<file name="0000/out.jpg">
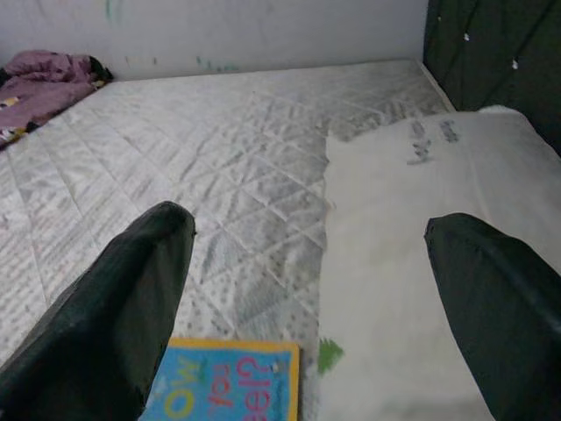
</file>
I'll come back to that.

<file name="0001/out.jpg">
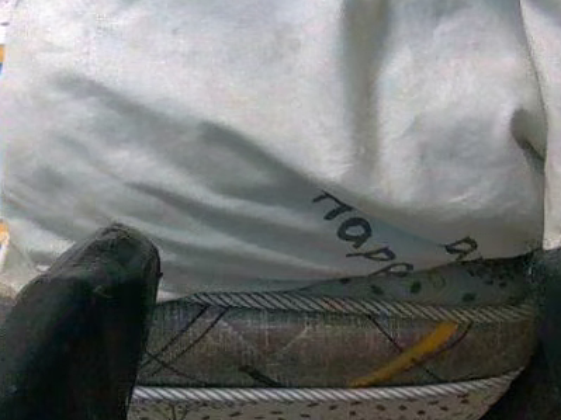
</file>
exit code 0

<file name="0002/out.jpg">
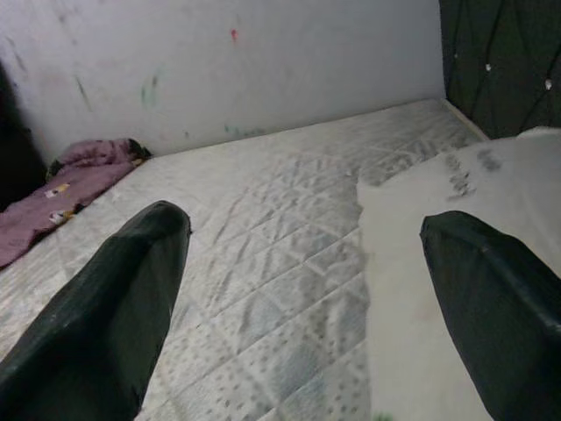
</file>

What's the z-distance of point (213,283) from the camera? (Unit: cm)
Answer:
It's about 66.1 centimeters away.
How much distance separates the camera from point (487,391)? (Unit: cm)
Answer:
About 7.6 centimeters.
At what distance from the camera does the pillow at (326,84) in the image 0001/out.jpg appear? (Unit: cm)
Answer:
Around 23.1 centimeters.
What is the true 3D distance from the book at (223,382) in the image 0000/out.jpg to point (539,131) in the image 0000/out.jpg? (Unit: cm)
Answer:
Roughly 58.5 centimeters in a straight line.
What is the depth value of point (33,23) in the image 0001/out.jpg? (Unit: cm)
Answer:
That's 27.5 centimeters.
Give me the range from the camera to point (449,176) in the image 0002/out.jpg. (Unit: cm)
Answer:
About 46.2 centimeters from the camera.
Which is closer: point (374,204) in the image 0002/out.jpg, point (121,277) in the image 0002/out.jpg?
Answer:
The nearer one is point (121,277) in the image 0002/out.jpg.
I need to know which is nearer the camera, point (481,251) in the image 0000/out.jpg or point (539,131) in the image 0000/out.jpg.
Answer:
That would be point (481,251) in the image 0000/out.jpg.
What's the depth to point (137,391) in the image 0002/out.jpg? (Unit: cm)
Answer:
7.0 centimeters or so.
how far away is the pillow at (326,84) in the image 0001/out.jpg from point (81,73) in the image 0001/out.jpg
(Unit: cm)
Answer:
It's about 10.6 centimeters.
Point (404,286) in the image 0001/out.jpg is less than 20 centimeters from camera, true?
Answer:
no
